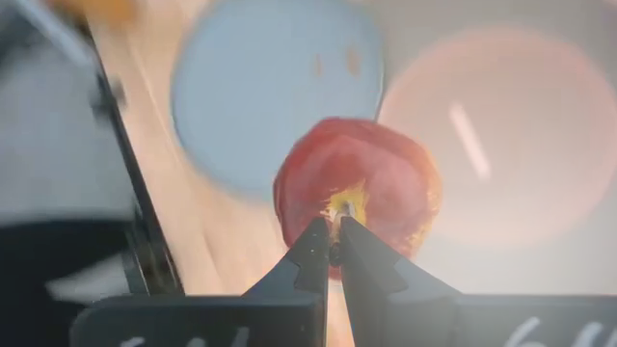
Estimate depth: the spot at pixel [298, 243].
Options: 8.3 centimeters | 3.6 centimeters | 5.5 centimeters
8.3 centimeters
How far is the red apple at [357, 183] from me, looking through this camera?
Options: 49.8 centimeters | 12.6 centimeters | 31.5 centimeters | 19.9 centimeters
12.6 centimeters
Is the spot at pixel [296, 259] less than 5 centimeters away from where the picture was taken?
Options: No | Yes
No
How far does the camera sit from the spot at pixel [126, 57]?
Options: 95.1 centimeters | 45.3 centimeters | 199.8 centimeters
45.3 centimeters
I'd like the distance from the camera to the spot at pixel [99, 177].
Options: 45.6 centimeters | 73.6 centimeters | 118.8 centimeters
45.6 centimeters
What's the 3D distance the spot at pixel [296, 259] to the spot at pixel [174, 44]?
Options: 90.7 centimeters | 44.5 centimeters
44.5 centimeters
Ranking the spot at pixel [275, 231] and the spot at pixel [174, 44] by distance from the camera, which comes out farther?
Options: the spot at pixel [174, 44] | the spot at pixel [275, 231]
the spot at pixel [174, 44]
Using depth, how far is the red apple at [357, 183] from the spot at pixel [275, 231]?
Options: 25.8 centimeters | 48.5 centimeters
25.8 centimeters
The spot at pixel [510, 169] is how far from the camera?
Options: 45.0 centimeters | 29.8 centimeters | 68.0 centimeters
29.8 centimeters
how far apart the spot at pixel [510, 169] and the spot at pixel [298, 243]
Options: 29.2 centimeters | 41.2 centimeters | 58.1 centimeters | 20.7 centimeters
29.2 centimeters
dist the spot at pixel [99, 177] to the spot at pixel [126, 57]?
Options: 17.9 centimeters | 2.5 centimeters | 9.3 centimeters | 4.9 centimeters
17.9 centimeters
